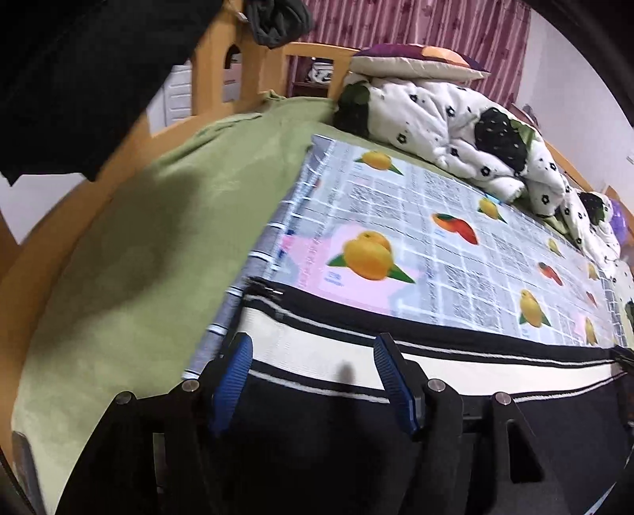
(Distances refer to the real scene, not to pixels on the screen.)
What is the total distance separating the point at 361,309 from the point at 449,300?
0.105 meters

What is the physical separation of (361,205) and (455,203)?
199 millimetres

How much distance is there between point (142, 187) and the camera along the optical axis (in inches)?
9.47

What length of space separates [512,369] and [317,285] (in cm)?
20.1

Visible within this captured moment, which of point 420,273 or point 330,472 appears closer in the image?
point 330,472

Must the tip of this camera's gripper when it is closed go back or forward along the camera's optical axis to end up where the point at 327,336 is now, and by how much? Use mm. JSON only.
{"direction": "forward", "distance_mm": 21}

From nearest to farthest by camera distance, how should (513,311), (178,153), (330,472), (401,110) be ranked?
(330,472), (513,311), (178,153), (401,110)

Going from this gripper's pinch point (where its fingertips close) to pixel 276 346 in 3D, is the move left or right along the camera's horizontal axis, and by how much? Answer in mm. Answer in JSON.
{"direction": "left", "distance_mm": 22}

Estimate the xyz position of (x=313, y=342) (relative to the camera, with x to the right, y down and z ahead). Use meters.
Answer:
(0.000, 0.042, 0.148)

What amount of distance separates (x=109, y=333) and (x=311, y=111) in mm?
731

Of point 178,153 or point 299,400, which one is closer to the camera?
point 299,400

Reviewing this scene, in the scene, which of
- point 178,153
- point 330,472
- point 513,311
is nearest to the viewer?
point 330,472

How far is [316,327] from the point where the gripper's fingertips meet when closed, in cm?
2.3

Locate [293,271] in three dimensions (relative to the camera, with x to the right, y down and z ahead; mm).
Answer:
(-17, -3, 206)

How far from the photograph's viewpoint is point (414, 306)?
0.660ft

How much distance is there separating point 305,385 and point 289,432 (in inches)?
1.19

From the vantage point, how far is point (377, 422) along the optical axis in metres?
0.124

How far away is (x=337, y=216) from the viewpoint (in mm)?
269

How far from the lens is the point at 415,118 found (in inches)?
16.62

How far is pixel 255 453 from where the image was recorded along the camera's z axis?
0.102m

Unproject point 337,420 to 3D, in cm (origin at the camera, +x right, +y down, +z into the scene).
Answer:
(1.4, 8.3, 12.2)

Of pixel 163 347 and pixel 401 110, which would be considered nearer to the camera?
pixel 163 347

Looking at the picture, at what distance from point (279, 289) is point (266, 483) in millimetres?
115

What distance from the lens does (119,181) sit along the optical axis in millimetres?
224

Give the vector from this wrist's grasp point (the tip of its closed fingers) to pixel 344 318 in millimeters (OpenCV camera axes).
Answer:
(21, -6, 30)

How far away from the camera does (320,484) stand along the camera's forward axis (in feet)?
0.312

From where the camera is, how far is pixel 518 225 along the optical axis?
37.2 cm
